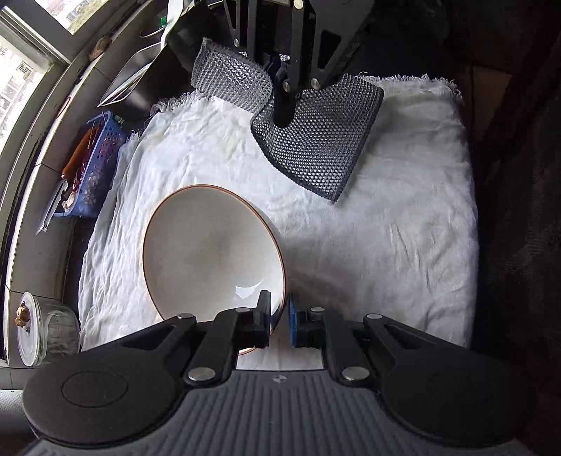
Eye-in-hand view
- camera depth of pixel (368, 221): 19.8 centimeters
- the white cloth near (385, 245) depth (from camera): 18.8 centimeters
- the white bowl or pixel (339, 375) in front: pixel (339, 375)
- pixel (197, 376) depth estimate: 5.7 centimeters
